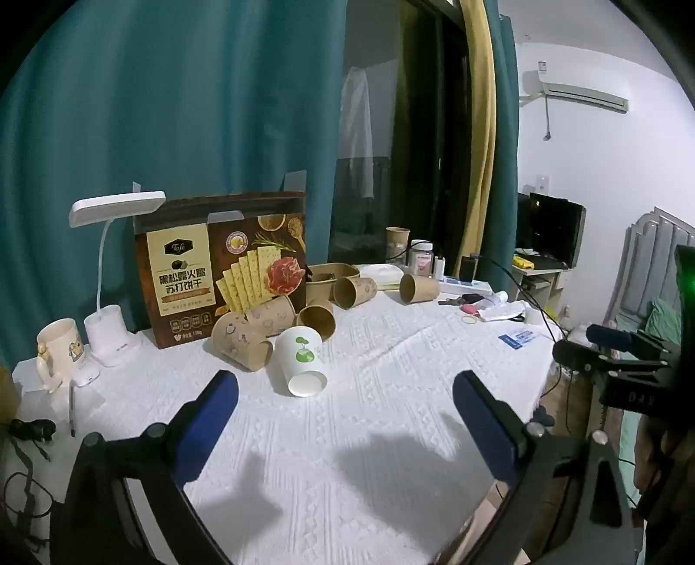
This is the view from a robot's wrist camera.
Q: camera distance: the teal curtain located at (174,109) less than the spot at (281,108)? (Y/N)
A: Y.
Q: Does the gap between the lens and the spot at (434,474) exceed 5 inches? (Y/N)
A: Y.
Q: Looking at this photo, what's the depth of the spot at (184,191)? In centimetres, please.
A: 44.9 centimetres.
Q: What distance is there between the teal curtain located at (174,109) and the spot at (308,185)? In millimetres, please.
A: 366 millimetres.
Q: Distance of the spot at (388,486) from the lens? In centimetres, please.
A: 22.7 centimetres.
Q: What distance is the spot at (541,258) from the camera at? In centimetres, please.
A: 134.3 centimetres.
